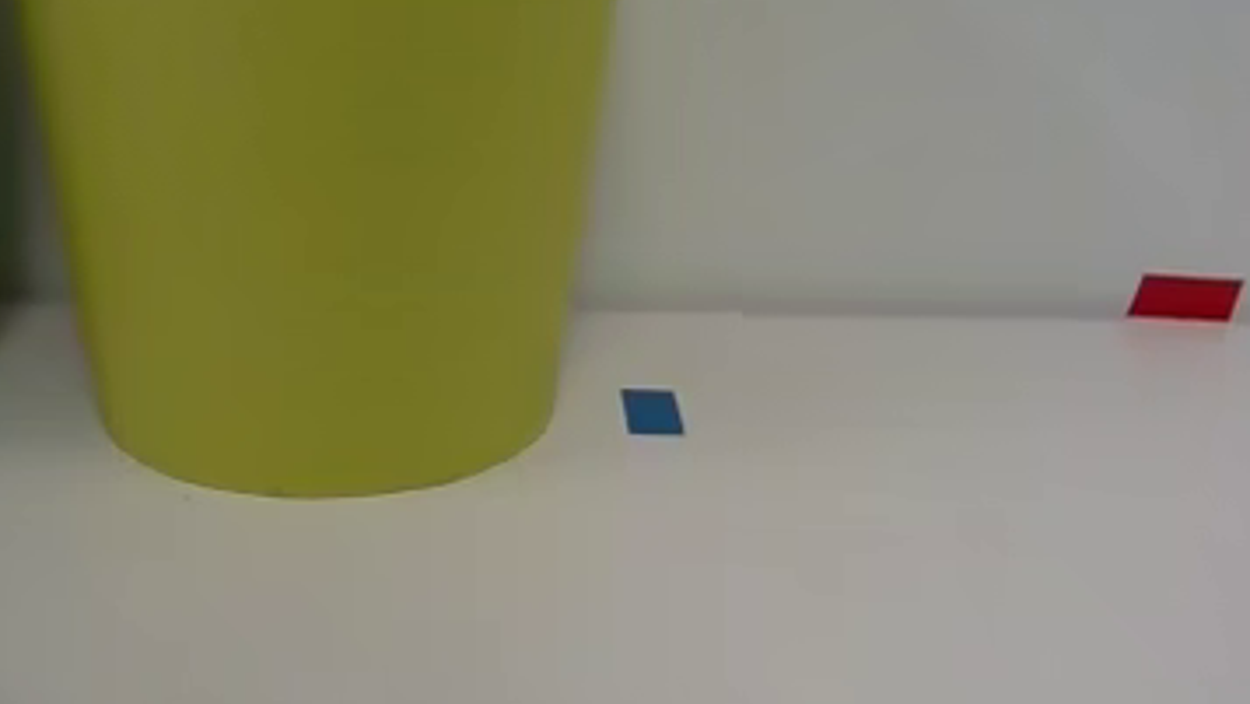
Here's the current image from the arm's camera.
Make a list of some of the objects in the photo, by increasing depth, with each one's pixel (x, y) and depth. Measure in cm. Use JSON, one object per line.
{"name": "blue square sticker", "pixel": [646, 411], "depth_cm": 48.0}
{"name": "red sticker", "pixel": [1160, 295], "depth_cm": 58.1}

